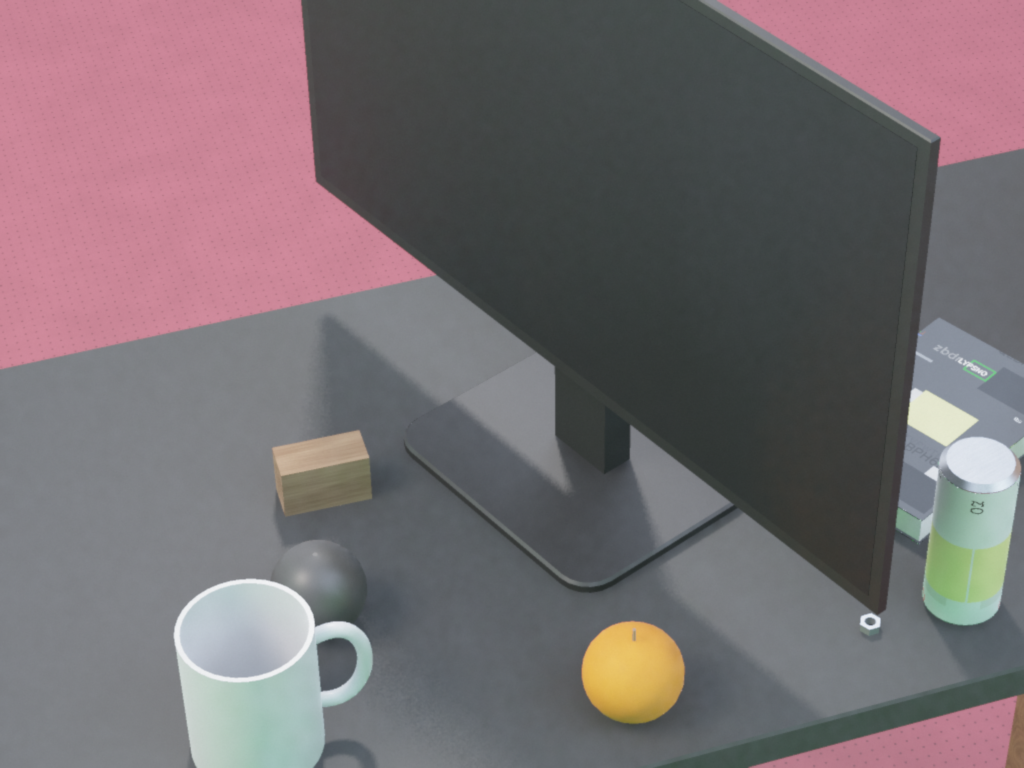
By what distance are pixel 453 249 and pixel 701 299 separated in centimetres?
28.5

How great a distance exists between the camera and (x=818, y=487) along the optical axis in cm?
165.3

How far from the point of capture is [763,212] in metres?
1.568

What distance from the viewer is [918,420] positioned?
1902 mm

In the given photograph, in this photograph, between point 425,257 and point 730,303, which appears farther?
point 425,257

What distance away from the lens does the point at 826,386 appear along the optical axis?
5.238 feet

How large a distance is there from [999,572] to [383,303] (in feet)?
1.823

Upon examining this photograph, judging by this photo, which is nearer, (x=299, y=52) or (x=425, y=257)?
(x=425, y=257)

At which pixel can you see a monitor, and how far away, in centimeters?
(644, 267), 170.0 centimeters

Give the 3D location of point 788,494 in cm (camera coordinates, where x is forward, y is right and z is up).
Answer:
(168.4, 17.9, -7.2)

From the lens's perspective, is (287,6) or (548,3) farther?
(287,6)

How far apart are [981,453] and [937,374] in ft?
0.761

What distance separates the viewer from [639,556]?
1.821 metres

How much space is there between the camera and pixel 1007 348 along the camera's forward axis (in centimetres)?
199.7

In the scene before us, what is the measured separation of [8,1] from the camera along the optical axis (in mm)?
3972

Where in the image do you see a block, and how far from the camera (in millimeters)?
[322, 473], 1853 millimeters

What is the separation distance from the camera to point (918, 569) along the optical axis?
1.821 metres

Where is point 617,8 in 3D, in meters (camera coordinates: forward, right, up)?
(1.594, 0.065, 0.230)

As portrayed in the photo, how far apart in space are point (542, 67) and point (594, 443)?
312mm
